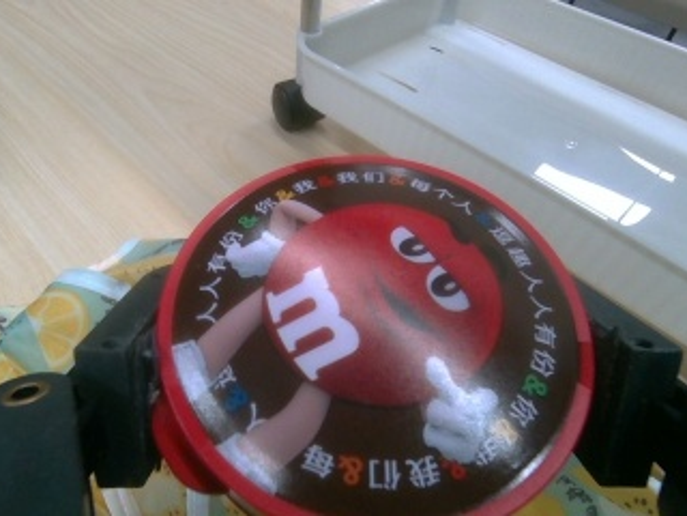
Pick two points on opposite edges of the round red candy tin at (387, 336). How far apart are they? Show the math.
Physical size ≈ 6.7 cm
Edge pixels: (157, 336), (589, 336)
Apparent size = 589 − 157 = 432 px
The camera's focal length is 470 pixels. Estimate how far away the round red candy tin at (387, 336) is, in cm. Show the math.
Depth = focal length × physical size ÷ apparent size = 470 × 6.7 ÷ 432 = 7.3 cm
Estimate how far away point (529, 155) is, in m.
0.287
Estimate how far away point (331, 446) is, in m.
0.063
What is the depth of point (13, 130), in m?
0.333
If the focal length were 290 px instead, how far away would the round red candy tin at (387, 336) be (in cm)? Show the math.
Depth = focal length × physical size ÷ apparent size = 290 × 6.7 ÷ 432 = 4.5 cm
